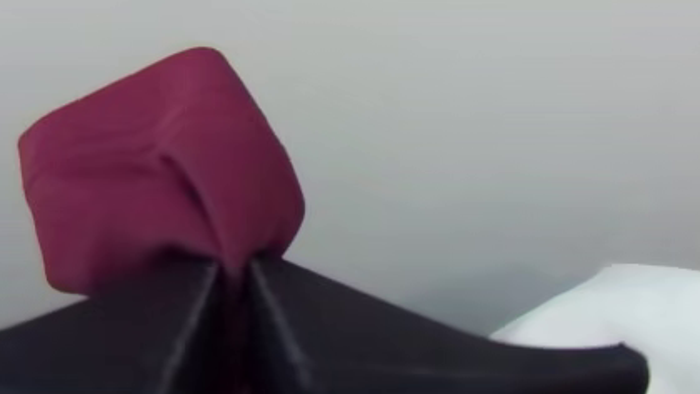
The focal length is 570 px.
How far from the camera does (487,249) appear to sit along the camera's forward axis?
507mm

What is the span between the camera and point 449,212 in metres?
0.477

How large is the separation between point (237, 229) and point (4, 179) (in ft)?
1.133

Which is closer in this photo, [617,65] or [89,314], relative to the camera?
[89,314]

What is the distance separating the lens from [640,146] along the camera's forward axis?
522 mm

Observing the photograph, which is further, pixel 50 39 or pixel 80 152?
pixel 50 39

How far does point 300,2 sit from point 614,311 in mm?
275

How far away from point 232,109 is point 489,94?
0.362 m

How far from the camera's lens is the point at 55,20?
0.325 m

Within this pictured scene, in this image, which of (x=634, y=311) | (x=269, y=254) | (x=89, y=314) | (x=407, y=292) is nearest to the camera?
(x=89, y=314)

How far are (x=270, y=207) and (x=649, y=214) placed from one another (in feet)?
1.888

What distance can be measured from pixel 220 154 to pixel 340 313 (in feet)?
0.159

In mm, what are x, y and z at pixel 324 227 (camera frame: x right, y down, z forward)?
(-20, 24, 448)

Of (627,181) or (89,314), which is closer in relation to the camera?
(89,314)

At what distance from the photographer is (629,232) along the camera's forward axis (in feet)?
1.855

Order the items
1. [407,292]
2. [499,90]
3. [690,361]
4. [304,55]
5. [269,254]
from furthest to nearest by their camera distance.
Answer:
[407,292], [499,90], [304,55], [690,361], [269,254]

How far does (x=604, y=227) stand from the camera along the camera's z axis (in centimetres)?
54.7

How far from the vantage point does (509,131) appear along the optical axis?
46.3 centimetres

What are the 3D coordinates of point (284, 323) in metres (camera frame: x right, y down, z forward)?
(-0.007, 0.015, 0.065)

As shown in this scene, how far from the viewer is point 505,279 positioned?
530 mm

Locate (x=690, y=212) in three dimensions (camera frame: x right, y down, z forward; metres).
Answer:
(0.409, 0.033, 0.596)

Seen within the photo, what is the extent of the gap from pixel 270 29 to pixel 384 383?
35.4 centimetres

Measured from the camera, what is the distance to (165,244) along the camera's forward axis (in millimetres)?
100
